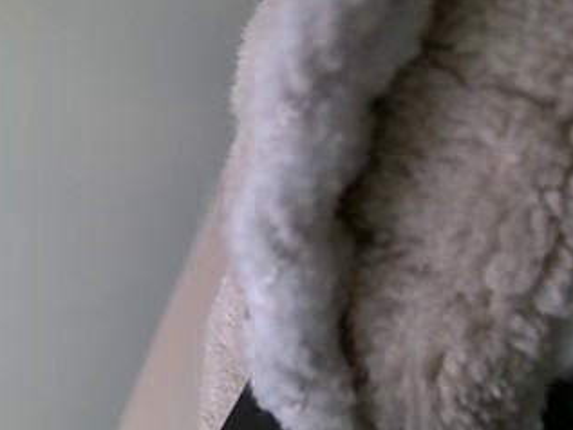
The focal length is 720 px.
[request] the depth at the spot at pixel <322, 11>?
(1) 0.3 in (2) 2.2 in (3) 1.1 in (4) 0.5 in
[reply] 2
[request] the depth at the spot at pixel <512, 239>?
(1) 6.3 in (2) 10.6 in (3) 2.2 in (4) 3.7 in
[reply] 3
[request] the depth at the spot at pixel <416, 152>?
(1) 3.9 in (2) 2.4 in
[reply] 2
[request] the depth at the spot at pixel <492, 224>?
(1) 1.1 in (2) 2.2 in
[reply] 2
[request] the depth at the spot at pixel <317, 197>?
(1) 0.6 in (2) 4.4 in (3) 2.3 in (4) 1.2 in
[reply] 3
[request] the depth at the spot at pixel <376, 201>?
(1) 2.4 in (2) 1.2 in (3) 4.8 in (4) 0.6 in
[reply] 1
